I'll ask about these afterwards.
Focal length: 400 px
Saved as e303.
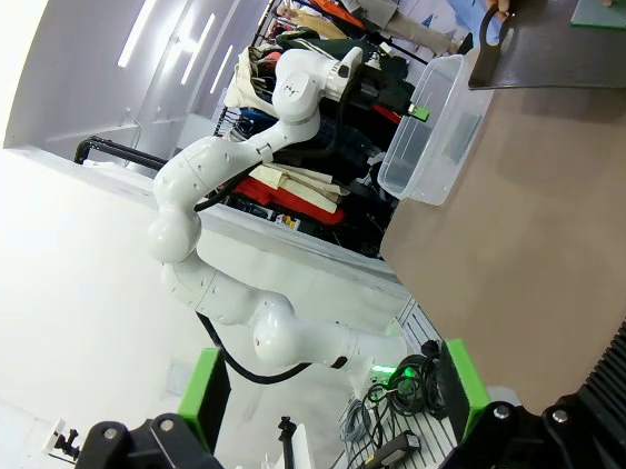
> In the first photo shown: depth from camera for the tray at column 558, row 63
47 cm.
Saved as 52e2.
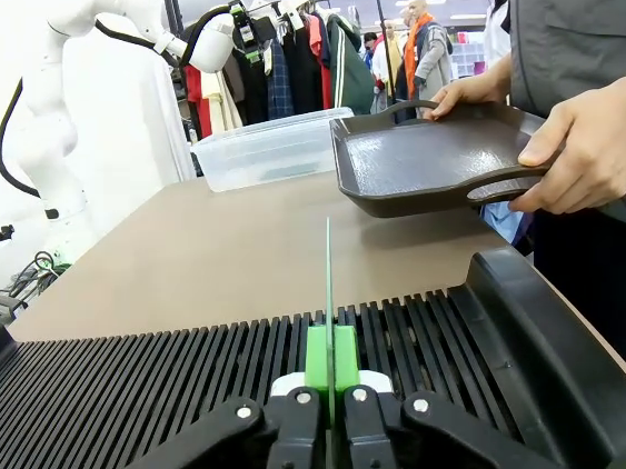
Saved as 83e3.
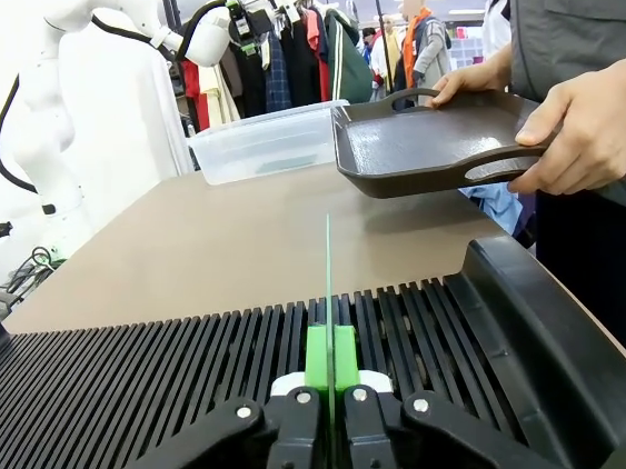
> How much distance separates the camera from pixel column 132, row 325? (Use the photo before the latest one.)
34 cm.
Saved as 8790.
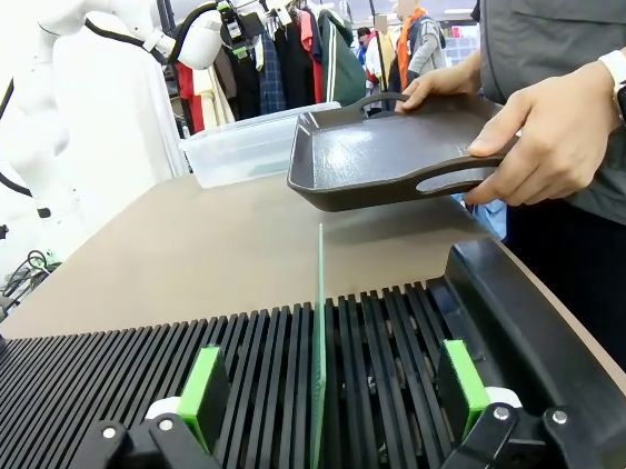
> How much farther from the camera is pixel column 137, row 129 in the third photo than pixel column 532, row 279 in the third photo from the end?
161 cm.
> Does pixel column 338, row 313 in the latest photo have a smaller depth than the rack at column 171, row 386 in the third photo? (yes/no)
No.
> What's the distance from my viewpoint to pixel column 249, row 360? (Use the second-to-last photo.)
23 cm.
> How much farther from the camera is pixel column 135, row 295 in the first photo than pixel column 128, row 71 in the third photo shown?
28 cm.
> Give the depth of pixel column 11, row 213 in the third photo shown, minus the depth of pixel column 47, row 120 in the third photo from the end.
51 cm.
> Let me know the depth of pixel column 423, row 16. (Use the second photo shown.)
290 cm.
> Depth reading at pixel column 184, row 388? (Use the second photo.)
23 cm.
